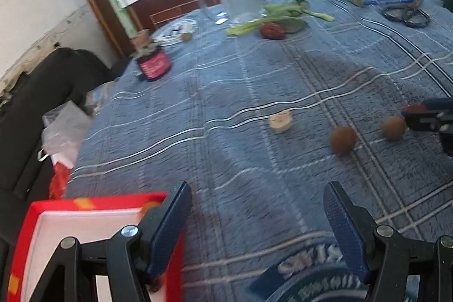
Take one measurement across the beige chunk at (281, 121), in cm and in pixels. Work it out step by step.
Real size ~ 2.3 cm
Edge pixels: (269, 126), (292, 118)
Size in the image = sqrt((292 - 269)**2 + (126 - 118)**2) = 24 px
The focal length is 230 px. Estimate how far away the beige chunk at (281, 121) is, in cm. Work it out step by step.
Distance = focal length * real size / size in the image = 230 * 2.3 / 24 = 22.0 cm
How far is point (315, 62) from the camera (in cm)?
28.0
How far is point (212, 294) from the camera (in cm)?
13.7
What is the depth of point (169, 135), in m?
0.273
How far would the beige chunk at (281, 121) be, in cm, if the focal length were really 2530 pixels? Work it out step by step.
Distance = focal length * real size / size in the image = 2530 * 2.3 / 24 = 242.5 cm
